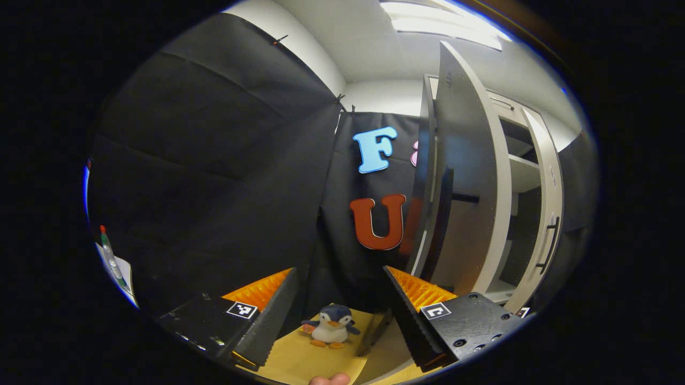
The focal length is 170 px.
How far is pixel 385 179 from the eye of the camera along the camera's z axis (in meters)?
0.990

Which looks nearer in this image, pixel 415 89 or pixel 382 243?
pixel 382 243

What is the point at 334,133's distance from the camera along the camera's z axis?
1127 millimetres

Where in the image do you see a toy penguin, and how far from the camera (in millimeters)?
[332,326], 377 millimeters

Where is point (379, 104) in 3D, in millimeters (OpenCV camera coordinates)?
(416, -1294, 1843)

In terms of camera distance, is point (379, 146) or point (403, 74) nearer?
point (379, 146)

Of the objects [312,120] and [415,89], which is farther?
[415,89]

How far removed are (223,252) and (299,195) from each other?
487 mm

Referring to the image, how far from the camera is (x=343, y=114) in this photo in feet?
4.026

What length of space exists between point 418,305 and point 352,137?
119.3 cm

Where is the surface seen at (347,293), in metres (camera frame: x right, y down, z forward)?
(0.009, 0.696, 0.931)

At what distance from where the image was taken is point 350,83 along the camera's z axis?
2.049 metres

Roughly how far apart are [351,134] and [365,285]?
1134mm

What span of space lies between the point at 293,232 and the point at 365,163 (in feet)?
2.024

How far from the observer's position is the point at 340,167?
3.495 feet

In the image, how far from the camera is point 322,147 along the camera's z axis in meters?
1.014

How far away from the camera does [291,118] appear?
0.735 m

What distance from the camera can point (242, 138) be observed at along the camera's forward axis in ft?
1.752
